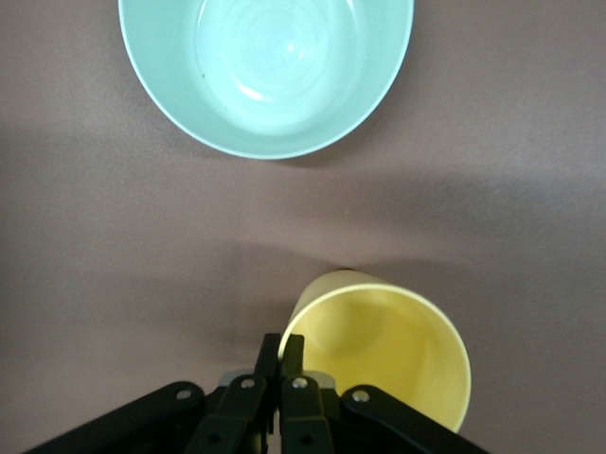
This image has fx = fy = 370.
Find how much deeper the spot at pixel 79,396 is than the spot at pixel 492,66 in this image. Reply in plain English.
Compared with the spot at pixel 492,66, the spot at pixel 79,396 is farther from the lens by 0.04 m.
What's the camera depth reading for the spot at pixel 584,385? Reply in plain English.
From the viewpoint of this photo, the spot at pixel 584,385 is 0.23 m away.
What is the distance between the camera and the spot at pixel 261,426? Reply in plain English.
The camera is separated from the spot at pixel 261,426 by 0.11 m.
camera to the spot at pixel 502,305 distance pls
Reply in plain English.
Relative to the camera, the spot at pixel 502,305 sits at a depth of 0.22 m.
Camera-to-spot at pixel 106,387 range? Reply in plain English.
The picture puts the spot at pixel 106,387 at a depth of 0.23 m.
